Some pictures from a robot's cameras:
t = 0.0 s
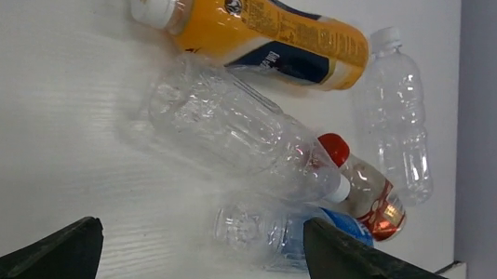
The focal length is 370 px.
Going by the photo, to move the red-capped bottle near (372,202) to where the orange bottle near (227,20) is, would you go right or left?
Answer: Left.
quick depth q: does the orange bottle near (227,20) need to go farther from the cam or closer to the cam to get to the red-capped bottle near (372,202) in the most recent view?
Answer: Farther.
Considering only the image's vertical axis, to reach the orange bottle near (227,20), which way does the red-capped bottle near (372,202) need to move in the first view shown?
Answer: Up.
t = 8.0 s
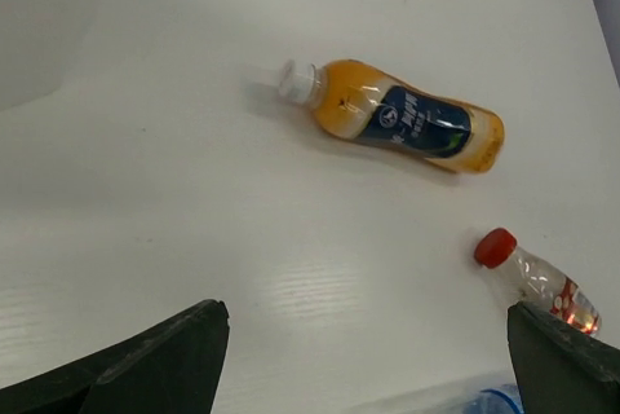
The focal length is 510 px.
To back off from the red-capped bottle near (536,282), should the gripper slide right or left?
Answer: Left.
